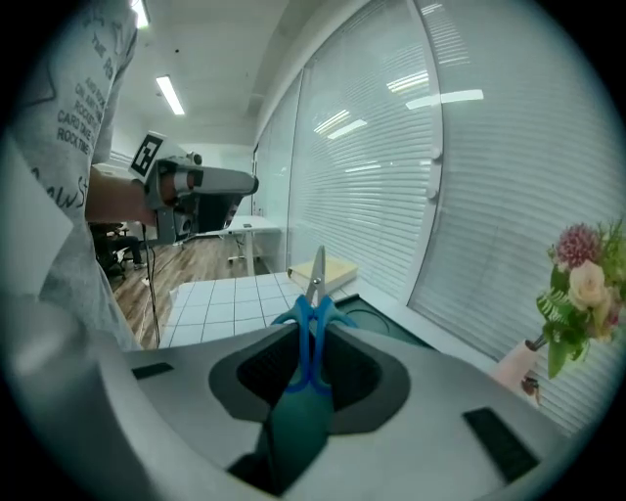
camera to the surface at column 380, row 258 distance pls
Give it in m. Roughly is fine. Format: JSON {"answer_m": 0.52}
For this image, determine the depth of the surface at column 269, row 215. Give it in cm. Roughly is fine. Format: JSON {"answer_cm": 185}
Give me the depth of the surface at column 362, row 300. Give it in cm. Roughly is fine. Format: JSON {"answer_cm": 29}
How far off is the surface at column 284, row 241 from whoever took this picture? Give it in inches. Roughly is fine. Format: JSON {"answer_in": 54}
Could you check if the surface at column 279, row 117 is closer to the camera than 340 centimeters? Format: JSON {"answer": true}
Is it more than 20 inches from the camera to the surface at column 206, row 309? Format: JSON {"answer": false}
